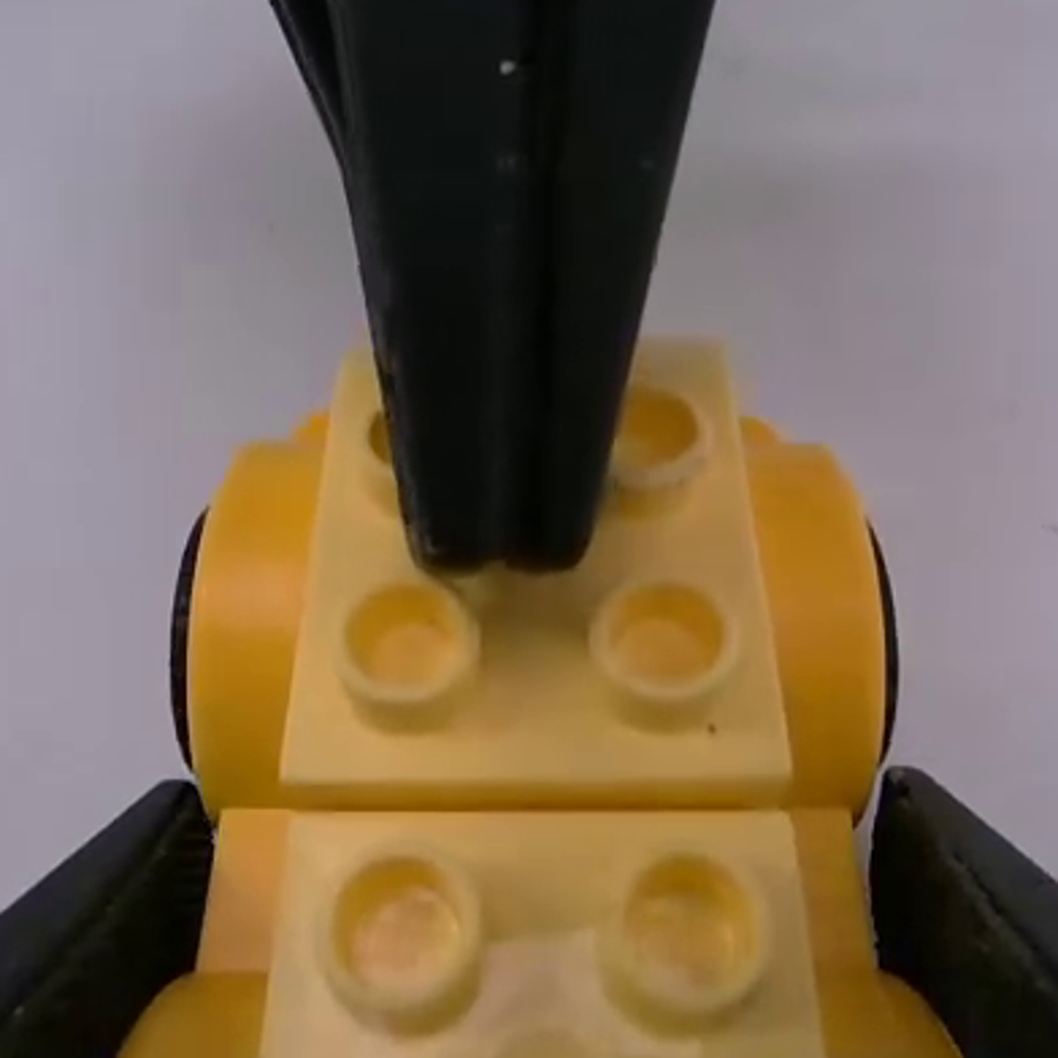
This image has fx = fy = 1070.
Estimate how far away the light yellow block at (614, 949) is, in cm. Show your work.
Physical span ~ 3.0 cm
Opposite edges: (274, 949), (807, 949)
Span in the image = 807 - 274 = 533 px
Depth = focal length * physical span / span in the image = 1070 * 3.0 / 533 = 6.0 cm
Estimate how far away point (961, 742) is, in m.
0.112
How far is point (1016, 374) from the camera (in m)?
0.142
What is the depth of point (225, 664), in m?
0.073
